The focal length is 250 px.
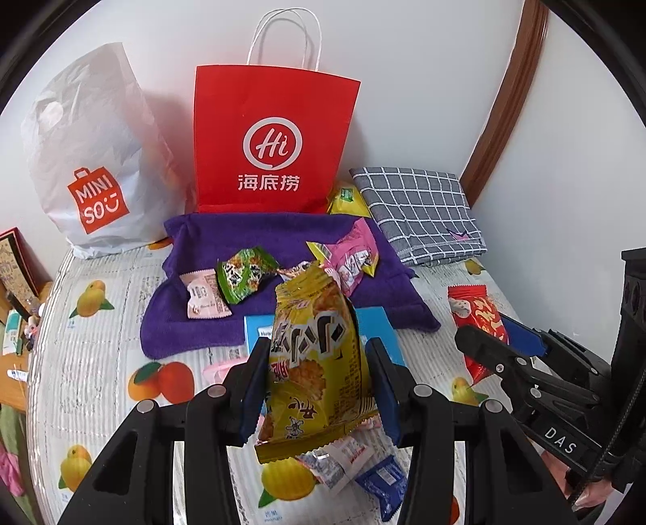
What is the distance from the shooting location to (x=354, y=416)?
9.2 cm

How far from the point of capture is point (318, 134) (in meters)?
0.31

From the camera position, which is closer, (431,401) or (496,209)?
(431,401)

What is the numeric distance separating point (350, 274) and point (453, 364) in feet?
0.66

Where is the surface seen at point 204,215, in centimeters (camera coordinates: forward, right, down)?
(35.5, -17.9, -10.4)

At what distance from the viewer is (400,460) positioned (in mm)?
204

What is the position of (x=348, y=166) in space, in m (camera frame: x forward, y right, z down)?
(0.489, 0.066, -0.242)

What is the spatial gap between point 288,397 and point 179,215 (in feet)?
1.20

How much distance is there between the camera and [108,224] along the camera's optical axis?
10.11 inches

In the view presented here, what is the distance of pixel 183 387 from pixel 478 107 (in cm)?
81.0

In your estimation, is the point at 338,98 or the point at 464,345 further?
the point at 338,98

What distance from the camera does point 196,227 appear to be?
349 mm

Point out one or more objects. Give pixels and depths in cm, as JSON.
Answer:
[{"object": "yellow cracker packet", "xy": [313, 363], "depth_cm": 8.1}]

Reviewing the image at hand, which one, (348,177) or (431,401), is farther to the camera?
(348,177)

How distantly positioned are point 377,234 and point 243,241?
0.23m

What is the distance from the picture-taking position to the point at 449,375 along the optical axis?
291mm

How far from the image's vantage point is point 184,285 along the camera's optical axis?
0.27 meters

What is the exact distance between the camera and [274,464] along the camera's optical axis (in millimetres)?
188
